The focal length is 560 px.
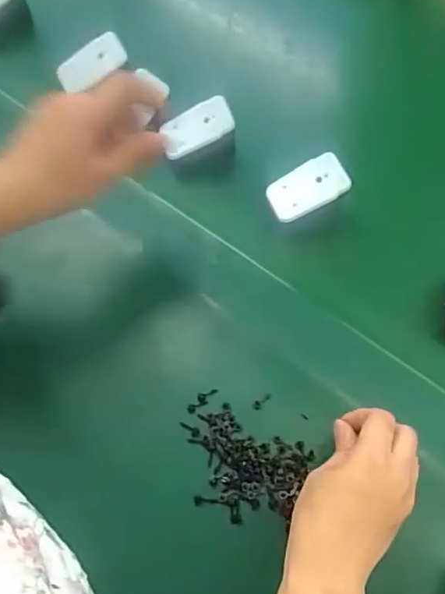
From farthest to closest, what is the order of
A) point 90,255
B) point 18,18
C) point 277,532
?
point 18,18 > point 90,255 > point 277,532

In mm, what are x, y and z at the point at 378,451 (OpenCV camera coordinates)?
(96, 96, 333)

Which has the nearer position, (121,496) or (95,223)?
(121,496)

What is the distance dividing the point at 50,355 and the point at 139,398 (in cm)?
8.2

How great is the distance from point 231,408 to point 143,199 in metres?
0.204

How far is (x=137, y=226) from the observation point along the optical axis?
1.631 ft

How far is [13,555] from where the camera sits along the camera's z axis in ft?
0.780

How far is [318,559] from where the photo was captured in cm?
30.6

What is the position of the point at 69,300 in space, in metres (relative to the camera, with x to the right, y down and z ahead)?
(-0.129, 0.005, 0.479)

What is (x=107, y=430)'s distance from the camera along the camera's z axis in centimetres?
43.4

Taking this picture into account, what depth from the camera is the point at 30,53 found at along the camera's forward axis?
0.595 metres

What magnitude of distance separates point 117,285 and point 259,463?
0.633 feet

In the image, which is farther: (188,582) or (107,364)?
(107,364)

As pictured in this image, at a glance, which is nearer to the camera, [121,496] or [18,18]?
[121,496]

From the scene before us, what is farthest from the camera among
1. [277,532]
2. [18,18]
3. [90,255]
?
[18,18]

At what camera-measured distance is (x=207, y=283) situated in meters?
0.483

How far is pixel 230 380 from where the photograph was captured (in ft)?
1.464

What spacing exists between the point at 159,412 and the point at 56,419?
0.080m

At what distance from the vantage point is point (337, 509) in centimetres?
31.7

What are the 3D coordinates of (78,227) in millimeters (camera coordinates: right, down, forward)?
(-124, -57, 495)

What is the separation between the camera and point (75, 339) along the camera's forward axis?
46.4cm

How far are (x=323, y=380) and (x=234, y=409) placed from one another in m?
0.077

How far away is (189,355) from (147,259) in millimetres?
96
